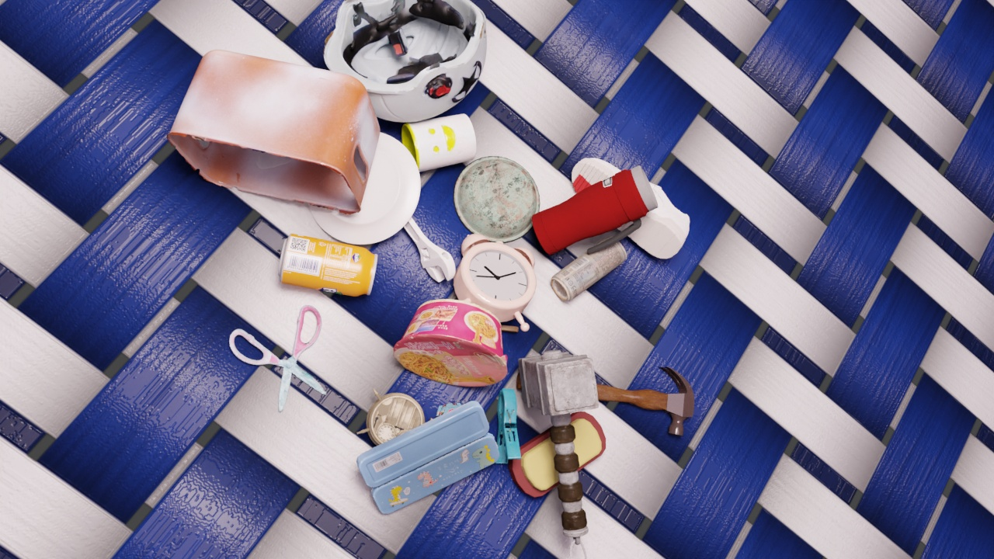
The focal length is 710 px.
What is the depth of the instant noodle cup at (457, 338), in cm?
111.2
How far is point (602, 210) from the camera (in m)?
1.160
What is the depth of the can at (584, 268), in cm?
124.6
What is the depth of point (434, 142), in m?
1.157
